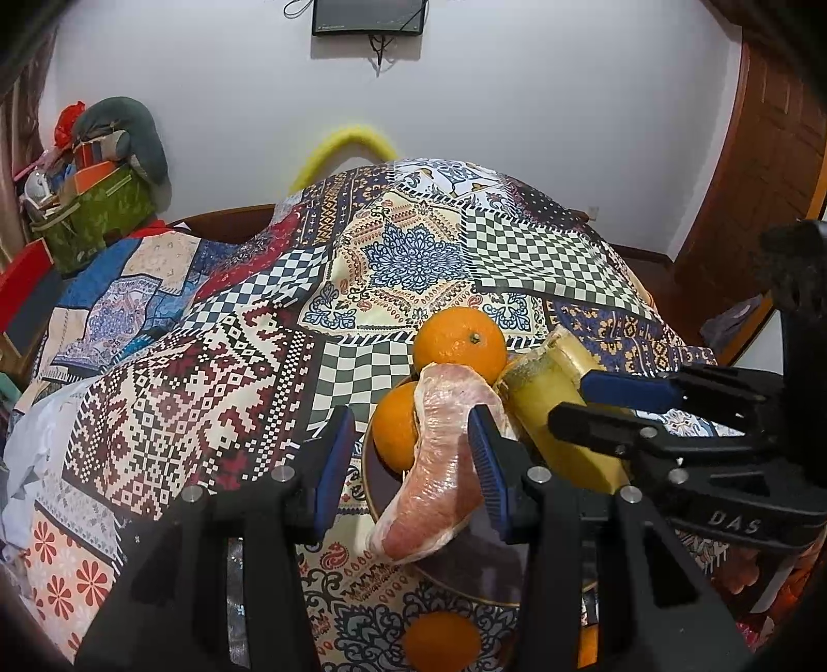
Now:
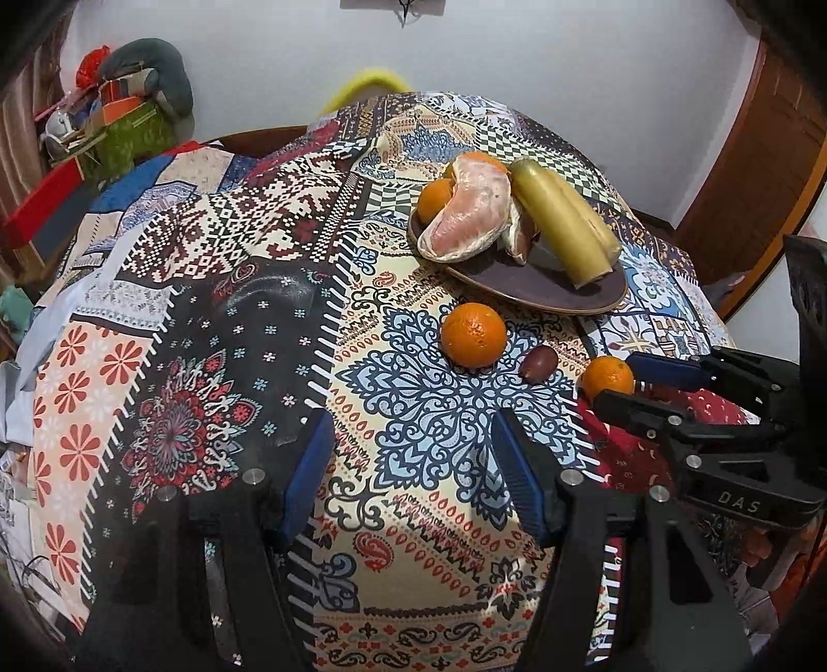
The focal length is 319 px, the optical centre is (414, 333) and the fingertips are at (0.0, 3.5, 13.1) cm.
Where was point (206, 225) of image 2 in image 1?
[130, 437]
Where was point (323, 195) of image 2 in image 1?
[253, 399]
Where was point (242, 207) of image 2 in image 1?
[163, 411]
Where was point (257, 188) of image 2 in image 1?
[177, 380]
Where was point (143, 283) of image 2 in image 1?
[88, 492]
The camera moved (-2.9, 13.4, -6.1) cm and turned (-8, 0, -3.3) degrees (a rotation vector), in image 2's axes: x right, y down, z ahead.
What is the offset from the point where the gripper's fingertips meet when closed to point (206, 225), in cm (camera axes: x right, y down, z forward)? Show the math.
In image 1: (130, 437)
Lens distortion: too large to triangulate
Depth ≈ 21.9 cm
Right of the camera ≈ -17.9 cm
Down from the camera ≈ -9.2 cm
Offset = (right, down, depth) - fingertips = (-17.9, -9.2, 21.9) - (0.0, 3.5, 13.1) = (-17.9, -12.7, 8.8) cm
Between the fingers? no
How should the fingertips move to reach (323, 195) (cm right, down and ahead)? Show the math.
In image 1: (253, 399)
Lens distortion: too large to triangulate
Depth ≈ 25.5 cm
Right of the camera ≈ -8.0 cm
Down from the camera ≈ -12.2 cm
Offset = (right, down, depth) - fingertips = (-8.0, -12.2, 25.5) - (0.0, 3.5, 13.1) = (-8.0, -15.7, 12.4) cm
Between the fingers? no
